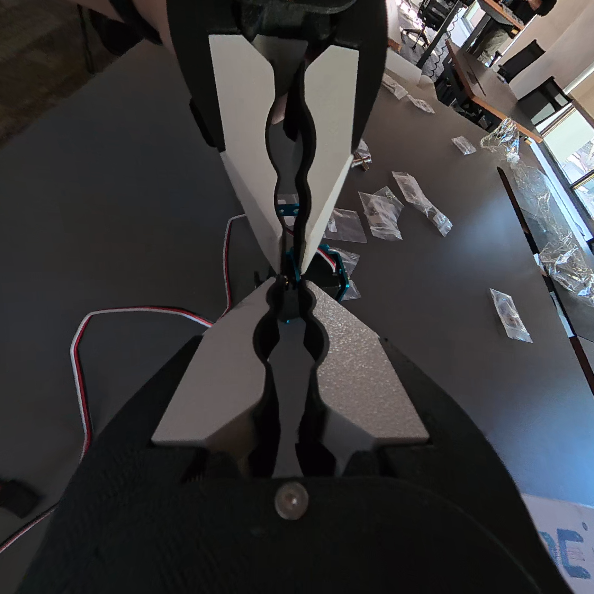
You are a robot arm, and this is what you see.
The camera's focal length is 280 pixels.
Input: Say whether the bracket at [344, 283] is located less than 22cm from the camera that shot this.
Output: Yes
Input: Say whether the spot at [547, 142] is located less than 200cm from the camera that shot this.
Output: No
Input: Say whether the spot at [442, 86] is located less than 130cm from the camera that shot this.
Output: No
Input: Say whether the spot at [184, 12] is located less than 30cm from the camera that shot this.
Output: Yes
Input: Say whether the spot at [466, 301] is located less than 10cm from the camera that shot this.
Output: No
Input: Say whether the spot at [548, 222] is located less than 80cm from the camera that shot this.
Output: Yes
